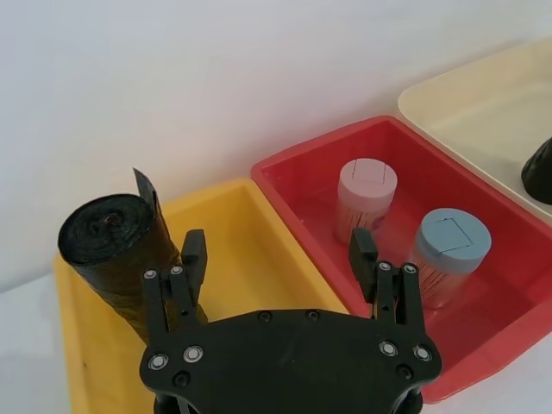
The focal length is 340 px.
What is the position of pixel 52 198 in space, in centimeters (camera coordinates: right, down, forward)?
(-19.1, -0.3, 28.5)

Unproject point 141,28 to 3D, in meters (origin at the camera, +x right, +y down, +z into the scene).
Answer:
(-0.099, -0.127, 0.246)

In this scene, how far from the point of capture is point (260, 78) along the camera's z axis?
0.318m

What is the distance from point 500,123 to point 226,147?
15.02 inches

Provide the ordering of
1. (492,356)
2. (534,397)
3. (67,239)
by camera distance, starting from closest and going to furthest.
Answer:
(67,239), (492,356), (534,397)

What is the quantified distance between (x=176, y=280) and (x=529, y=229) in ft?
0.902

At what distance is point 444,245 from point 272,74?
0.212 m

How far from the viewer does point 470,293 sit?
0.300m

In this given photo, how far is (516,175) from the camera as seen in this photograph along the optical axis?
1.320ft

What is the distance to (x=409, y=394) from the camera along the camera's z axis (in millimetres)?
99

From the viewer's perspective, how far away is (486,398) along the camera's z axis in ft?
0.791

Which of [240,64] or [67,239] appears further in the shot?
[240,64]

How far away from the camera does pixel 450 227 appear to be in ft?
0.823

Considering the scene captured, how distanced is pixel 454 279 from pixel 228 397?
0.716 ft

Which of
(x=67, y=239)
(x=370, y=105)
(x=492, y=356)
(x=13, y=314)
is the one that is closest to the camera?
(x=67, y=239)

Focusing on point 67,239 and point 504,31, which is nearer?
point 67,239

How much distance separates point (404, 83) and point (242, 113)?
217 mm

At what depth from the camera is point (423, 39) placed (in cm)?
38.6

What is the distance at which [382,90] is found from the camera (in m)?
0.404

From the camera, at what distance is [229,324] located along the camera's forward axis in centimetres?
11.4

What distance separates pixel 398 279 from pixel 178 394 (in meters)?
0.100

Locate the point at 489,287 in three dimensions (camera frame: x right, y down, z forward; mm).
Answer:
(190, 77, 302)

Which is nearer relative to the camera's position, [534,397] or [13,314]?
[534,397]
